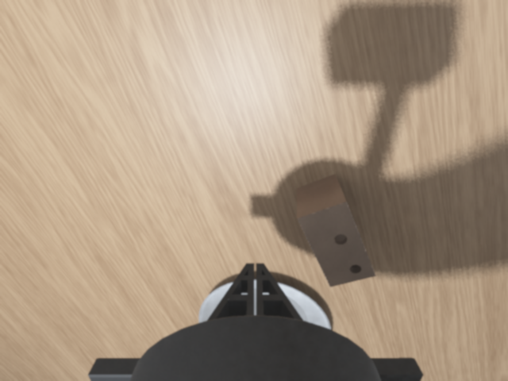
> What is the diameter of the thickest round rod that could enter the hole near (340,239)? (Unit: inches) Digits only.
0.3
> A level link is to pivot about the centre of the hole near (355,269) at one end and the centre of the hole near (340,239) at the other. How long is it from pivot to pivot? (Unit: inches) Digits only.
1.1
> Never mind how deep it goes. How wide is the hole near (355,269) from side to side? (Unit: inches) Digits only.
0.3
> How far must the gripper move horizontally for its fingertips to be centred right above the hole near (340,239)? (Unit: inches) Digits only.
2.1
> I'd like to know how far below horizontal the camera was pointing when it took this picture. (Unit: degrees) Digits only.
64
